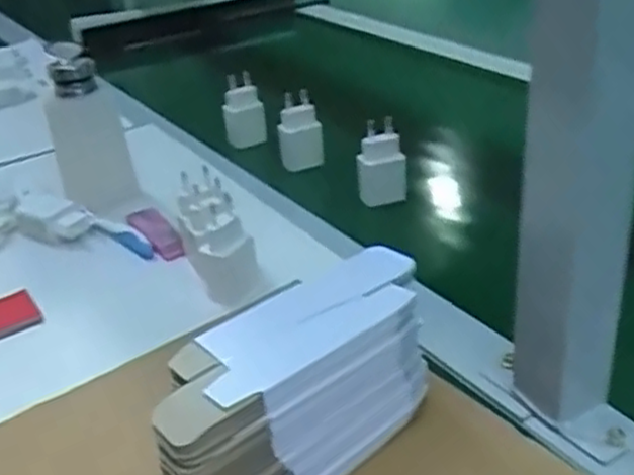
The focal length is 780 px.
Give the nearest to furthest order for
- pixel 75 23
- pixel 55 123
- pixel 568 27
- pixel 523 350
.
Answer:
pixel 568 27
pixel 523 350
pixel 55 123
pixel 75 23

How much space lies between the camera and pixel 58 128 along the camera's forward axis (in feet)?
2.60

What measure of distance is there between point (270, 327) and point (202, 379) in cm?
4.6

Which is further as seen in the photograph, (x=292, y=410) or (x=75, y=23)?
(x=75, y=23)

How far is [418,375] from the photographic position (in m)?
0.45

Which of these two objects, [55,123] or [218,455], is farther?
[55,123]

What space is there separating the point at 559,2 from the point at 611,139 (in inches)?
3.03

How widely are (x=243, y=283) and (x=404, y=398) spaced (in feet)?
0.68

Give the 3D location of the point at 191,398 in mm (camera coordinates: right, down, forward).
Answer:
(-64, 82, 399)

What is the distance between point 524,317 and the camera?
17.29 inches

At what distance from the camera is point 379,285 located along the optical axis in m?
0.45

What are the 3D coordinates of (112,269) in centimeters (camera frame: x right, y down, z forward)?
(-17.8, 2.8, 68.0)

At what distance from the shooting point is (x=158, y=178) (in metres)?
1.02

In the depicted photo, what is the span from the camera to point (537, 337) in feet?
1.44

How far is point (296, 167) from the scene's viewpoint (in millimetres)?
814

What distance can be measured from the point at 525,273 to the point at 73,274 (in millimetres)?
427

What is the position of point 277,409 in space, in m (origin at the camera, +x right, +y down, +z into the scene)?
(-0.019, 0.084, 0.382)

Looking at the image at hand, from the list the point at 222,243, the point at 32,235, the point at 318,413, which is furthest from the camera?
the point at 32,235

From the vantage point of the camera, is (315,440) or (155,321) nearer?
(315,440)

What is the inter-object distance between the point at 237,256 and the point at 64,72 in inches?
9.94

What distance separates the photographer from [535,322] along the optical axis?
436 mm

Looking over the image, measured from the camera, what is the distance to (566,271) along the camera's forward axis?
41.3 cm

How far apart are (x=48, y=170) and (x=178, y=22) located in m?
0.49
